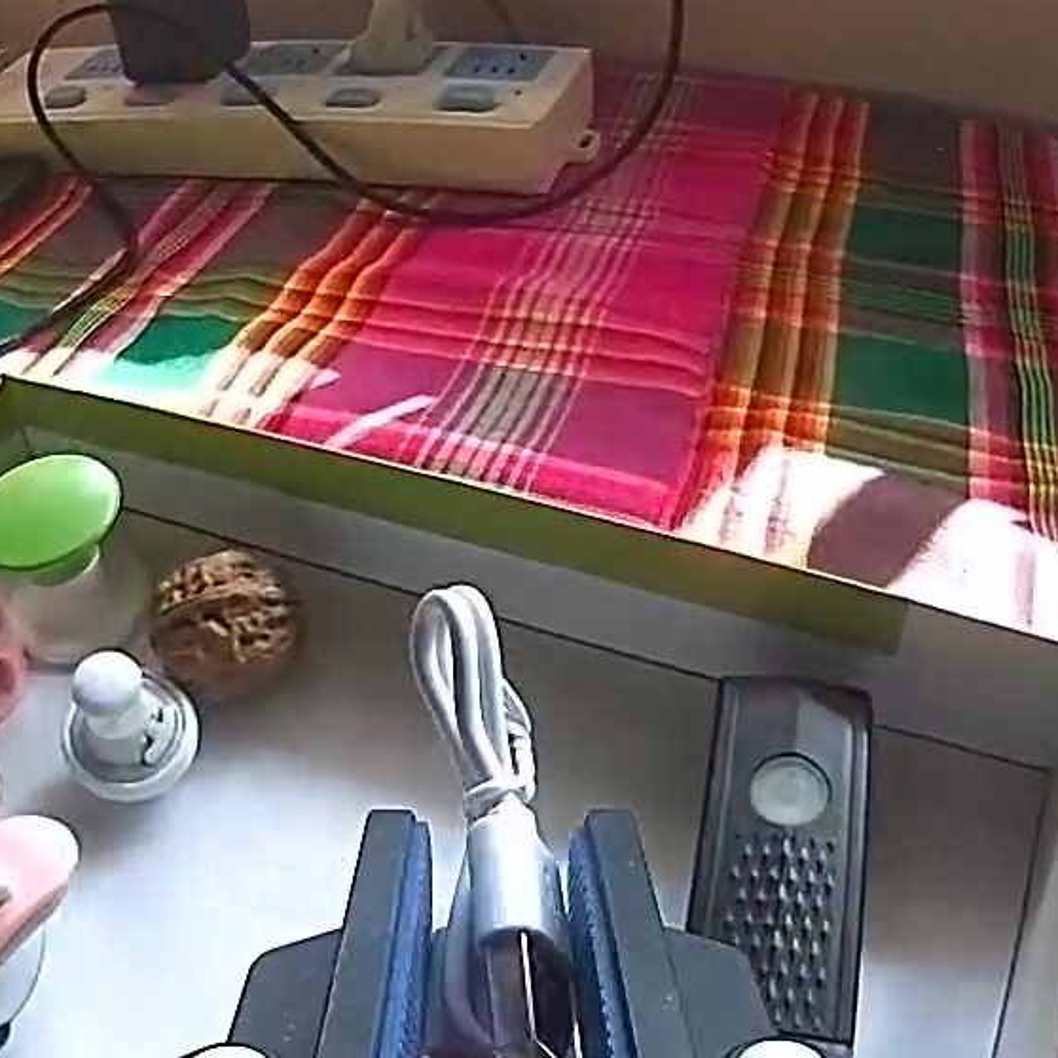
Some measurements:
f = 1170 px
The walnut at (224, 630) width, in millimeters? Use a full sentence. The true width of the walnut at (224, 630) is 28 millimeters.
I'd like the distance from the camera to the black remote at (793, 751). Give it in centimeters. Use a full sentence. From where the picture was taken, the black remote at (793, 751) is about 18 centimeters away.
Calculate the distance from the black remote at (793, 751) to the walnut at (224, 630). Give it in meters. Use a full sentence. The estimated distance from the walnut at (224, 630) to the black remote at (793, 751) is 0.10 meters.
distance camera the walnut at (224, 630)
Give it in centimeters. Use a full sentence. The depth of the walnut at (224, 630) is 21 centimeters.
